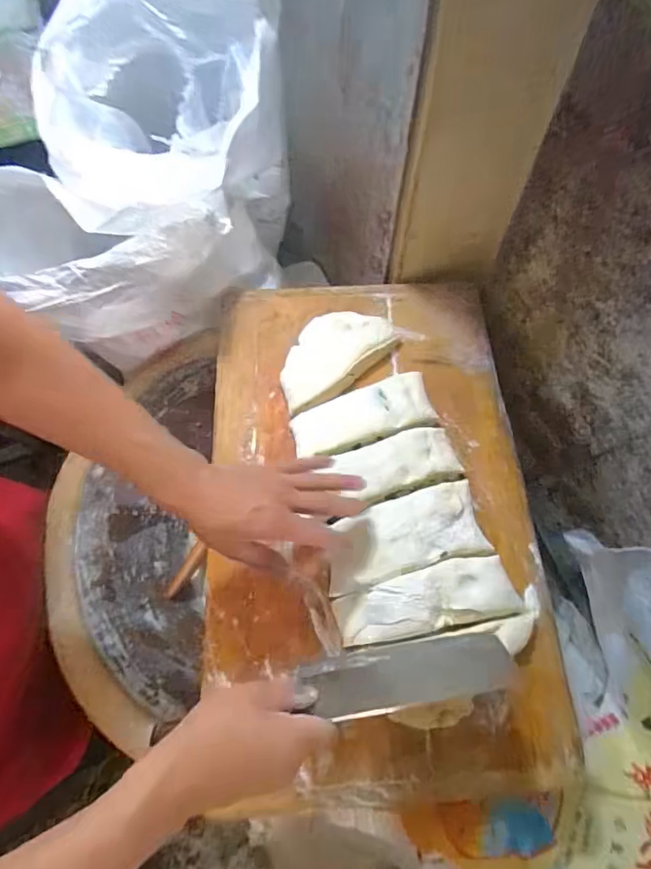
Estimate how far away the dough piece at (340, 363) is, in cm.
68.7
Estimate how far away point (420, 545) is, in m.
0.577
